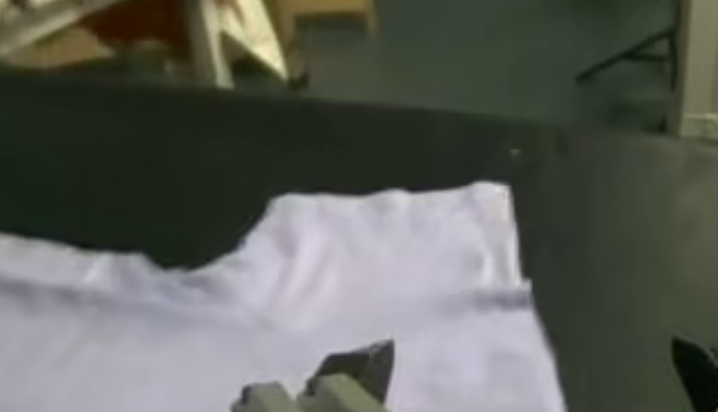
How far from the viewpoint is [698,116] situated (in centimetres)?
116.3

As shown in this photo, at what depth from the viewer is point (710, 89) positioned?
113.3cm

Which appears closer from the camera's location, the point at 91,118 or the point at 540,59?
the point at 91,118

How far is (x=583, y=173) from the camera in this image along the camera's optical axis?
476 mm

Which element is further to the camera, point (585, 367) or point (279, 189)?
point (279, 189)

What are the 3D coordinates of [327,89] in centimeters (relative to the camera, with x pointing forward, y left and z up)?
(248.6, 9.3, 38.2)

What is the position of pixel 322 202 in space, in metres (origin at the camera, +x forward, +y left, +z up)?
(0.482, 0.020, 0.003)

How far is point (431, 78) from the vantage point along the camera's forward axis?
2.48 m

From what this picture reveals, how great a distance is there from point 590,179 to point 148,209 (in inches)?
11.19

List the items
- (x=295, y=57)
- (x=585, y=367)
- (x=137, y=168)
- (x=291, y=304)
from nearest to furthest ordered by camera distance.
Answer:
(x=585, y=367) → (x=291, y=304) → (x=137, y=168) → (x=295, y=57)

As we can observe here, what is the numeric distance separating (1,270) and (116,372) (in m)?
0.13

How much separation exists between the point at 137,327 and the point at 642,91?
2111mm

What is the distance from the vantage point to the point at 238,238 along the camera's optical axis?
0.47m

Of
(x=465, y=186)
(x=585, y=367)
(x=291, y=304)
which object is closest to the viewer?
(x=585, y=367)

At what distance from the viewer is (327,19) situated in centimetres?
292.2

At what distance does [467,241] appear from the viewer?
43.2cm

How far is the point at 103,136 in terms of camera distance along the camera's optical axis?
59.8 centimetres

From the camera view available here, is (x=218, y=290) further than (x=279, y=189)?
No

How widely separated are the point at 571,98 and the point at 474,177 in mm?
1889

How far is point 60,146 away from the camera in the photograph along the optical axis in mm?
595

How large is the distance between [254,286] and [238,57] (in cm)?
104.0

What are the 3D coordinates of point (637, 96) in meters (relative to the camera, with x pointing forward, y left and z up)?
(2.198, -0.863, 0.341)
